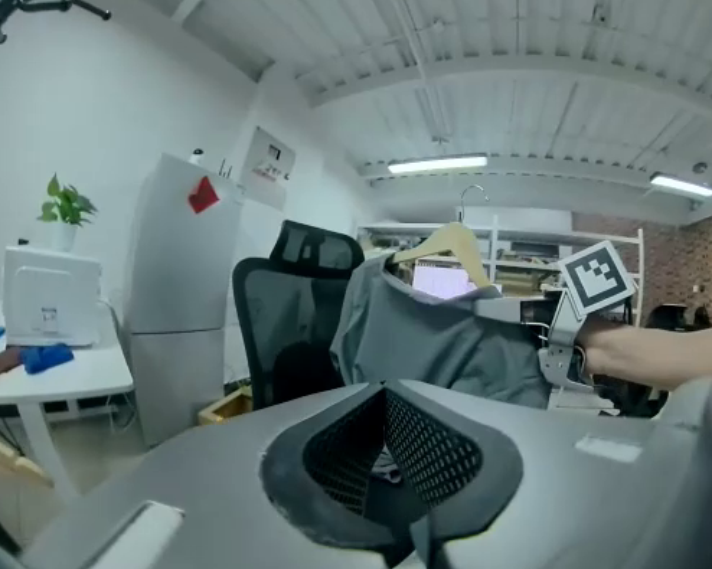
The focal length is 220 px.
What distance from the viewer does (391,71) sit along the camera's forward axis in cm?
136.0

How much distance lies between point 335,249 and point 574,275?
27.39 inches

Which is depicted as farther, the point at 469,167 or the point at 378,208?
the point at 378,208

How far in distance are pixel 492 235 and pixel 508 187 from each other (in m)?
1.06

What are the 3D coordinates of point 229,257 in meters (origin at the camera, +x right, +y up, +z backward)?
(-0.710, 0.145, -1.137)

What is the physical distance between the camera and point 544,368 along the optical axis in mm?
189

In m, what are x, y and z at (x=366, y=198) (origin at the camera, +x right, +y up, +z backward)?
(0.164, 1.396, -3.335)

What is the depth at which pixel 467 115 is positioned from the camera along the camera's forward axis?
1.70 meters

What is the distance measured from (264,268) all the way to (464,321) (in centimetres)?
55.9

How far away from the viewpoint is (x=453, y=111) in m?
1.69

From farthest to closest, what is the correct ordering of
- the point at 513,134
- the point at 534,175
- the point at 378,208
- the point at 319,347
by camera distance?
the point at 378,208
the point at 534,175
the point at 513,134
the point at 319,347

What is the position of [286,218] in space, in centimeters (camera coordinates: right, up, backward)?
(-63.1, 58.6, -185.7)

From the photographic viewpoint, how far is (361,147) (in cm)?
267.3

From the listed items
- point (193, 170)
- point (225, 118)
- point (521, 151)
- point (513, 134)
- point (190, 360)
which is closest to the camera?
point (193, 170)

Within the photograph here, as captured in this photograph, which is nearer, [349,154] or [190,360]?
[190,360]

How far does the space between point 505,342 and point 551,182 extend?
3.61 metres

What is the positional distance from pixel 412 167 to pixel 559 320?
2574 mm

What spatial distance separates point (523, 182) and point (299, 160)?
10.004 feet

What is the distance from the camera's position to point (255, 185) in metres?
1.52

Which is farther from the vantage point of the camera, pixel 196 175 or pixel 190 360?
pixel 190 360

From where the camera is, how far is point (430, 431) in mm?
71

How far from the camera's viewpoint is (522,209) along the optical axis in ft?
9.16

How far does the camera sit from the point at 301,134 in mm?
1789
